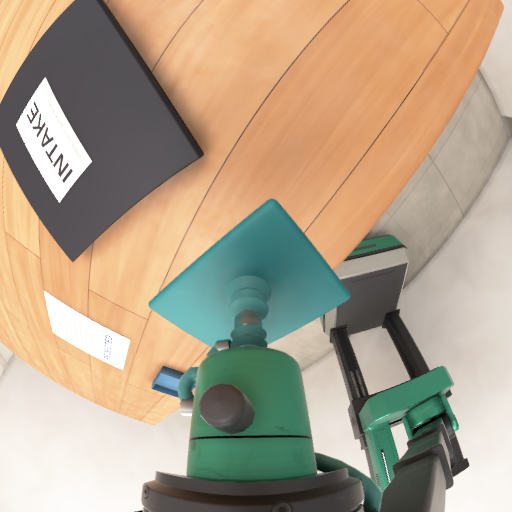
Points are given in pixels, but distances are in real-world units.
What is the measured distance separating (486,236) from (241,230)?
1.621 meters

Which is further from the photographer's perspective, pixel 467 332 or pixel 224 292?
pixel 467 332

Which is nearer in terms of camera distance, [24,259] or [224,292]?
[224,292]

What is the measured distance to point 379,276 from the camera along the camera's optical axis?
36.92 inches

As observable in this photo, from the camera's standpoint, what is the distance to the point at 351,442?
3.341 ft

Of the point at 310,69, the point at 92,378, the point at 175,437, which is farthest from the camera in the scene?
the point at 175,437

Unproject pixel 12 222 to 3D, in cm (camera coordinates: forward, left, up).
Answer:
(21.8, 44.0, 6.1)

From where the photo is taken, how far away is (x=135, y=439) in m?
1.101

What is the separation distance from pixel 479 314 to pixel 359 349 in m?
0.920

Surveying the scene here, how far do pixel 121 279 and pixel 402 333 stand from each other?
4.129 feet

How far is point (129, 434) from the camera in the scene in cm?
110.6

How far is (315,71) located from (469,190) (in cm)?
157.8

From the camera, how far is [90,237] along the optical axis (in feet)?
0.719

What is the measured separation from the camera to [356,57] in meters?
0.145

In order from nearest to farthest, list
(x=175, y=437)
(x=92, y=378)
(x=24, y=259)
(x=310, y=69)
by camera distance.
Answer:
(x=310, y=69), (x=24, y=259), (x=92, y=378), (x=175, y=437)

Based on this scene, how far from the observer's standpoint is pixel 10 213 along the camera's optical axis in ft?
0.686

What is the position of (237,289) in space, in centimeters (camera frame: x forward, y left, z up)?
(11.1, 0.9, -1.7)

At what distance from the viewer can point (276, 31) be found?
13.4cm

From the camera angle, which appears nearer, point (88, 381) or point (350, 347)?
point (88, 381)

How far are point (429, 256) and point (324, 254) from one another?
4.737 ft

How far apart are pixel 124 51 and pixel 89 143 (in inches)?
3.96

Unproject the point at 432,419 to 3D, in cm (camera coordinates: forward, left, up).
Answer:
(43.3, -61.0, -56.5)

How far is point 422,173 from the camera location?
899mm
